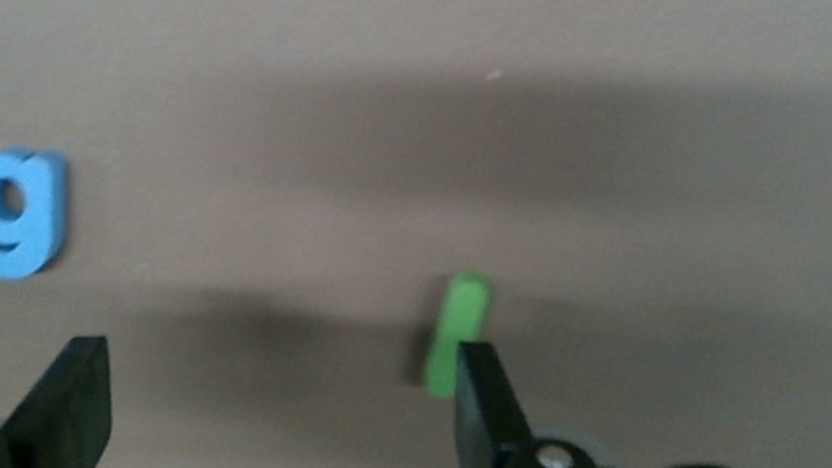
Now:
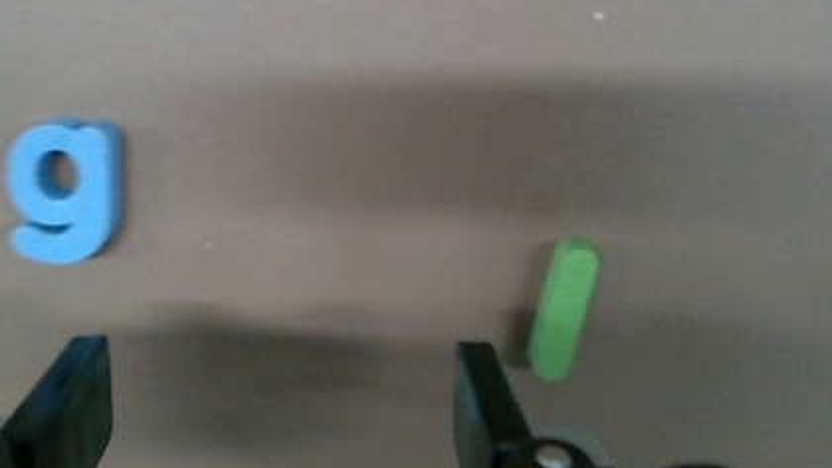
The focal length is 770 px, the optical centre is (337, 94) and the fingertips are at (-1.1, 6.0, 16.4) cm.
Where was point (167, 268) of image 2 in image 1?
[106, 283]
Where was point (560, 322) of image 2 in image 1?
[452, 346]
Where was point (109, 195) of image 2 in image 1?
[54, 219]
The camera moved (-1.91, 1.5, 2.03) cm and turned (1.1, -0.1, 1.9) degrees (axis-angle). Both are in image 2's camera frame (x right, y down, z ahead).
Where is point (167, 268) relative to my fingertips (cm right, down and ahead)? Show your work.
Same point in image 1: (106, 283)
Lens distortion: small
Corrected for the turn = (106, 283) rotated by (-1.1, 0.1, -1.9) degrees = (113, 306)
Shift in x = 113 − 167 = -54 px
Pixels from centre = 113 − 337 = -224 px
Depth = (focal length × move right − pixels from centre × move ahead) / shift = (770 × (-1.91) − (-224) × 2.03) / (-54) = (-1470.7 − (-454.72)) / (-54) = -1015.98 / (-54) = 18.8 cm
Right of the camera = (x − centre x) × depth / focal length = (167 − 337) × 18.8 / 770 = -4.2 cm
Down from the camera = (y − centre y) × depth / focal length = (268 − 94) × 18.8 / 770 = 4.2 cm
Offset = (right, down, depth) − fingertips = (-4.2, 4.2, 18.8) − (-1.1, 6.0, 16.4) = (-3.1, -1.8, 2.4) cm
Between the fingers? no
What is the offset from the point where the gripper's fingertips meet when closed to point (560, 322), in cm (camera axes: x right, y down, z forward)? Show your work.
Same point in image 1: (452, 346)
Lens distortion: small
Corrected for the turn = (452, 346) rotated by (-1.1, 0.1, -1.9) degrees = (463, 359)
Shift in x = 463 − 560 = -97 px
Pixels from centre = 463 − 337 = 126 px
Depth = (focal length × move right − pixels from centre × move ahead) / shift = (770 × (-1.91) − 126 × 2.03) / (-97) = (-1470.7 − 255.78) / (-97) = -1726.48 / (-97) = 17.8 cm
Right of the camera = (x − centre x) × depth / focal length = (560 − 337) × 17.8 / 770 = 5.2 cm
Down from the camera = (y − centre y) × depth / focal length = (322 − 94) × 17.8 / 770 = 5.3 cm
Offset = (right, down, depth) − fingertips = (5.2, 5.3, 17.8) − (-1.1, 6.0, 16.4) = (6.3, -0.7, 1.4) cm
Between the fingers? no
